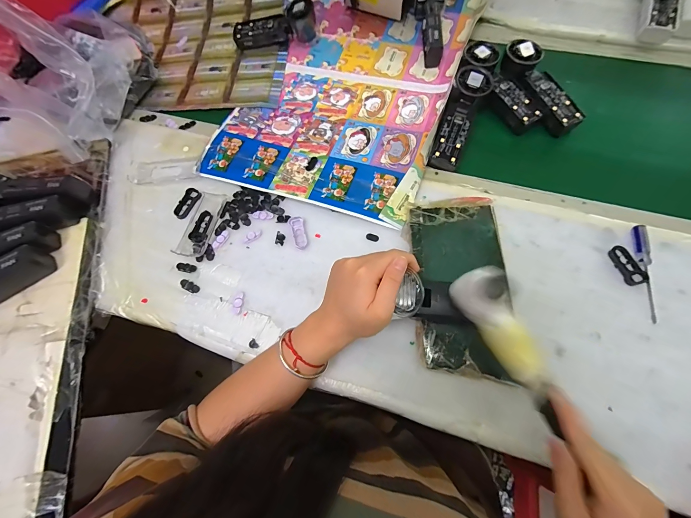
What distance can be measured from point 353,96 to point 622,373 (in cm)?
55.1

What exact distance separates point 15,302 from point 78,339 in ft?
0.386

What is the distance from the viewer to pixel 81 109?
17.71 inches

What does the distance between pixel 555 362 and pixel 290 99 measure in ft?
1.883

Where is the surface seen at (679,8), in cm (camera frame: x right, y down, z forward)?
(56.0, -41.9, 50.9)

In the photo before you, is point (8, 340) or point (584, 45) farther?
point (584, 45)

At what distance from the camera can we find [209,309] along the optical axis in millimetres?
399

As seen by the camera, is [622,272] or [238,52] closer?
[622,272]

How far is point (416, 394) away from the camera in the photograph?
34.8 cm

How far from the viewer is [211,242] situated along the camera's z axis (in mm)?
432

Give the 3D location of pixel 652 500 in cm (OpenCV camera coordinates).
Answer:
(23.9, 18.9, 23.7)

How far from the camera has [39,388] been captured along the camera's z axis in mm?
366

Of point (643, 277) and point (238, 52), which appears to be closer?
point (643, 277)

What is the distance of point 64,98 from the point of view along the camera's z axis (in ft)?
1.677

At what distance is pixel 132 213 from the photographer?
18.16 inches

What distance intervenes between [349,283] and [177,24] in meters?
0.768

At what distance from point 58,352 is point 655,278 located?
29.54 inches

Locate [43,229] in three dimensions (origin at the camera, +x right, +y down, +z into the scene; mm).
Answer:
(-420, -41, 421)

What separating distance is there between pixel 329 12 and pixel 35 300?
2.358ft

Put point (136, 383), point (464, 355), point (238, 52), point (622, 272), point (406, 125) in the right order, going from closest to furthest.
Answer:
1. point (464, 355)
2. point (622, 272)
3. point (406, 125)
4. point (238, 52)
5. point (136, 383)

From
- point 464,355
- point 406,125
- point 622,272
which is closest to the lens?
point 464,355

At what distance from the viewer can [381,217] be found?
430 mm

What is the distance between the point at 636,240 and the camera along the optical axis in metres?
0.387
